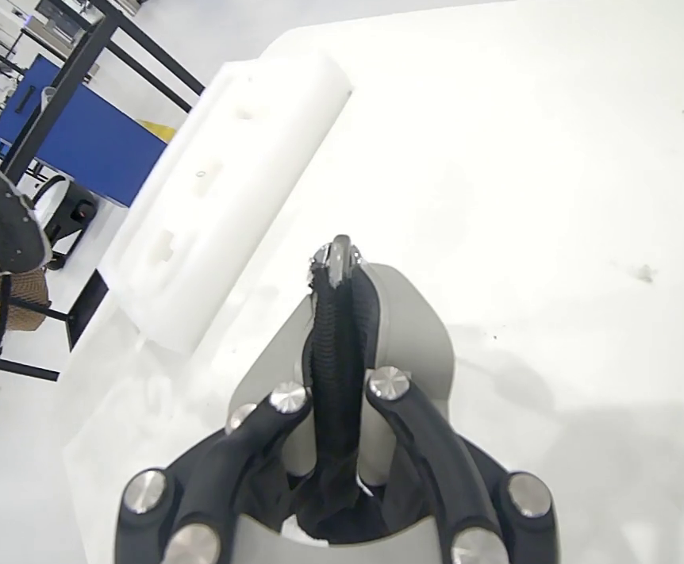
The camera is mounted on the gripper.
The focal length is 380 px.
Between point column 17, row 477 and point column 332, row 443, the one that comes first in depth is point column 332, row 443.
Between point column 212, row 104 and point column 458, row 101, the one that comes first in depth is point column 458, row 101.
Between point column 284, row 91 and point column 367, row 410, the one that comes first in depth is point column 367, row 410.
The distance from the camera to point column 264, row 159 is 34 centimetres.
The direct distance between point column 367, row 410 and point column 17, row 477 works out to 277 centimetres.
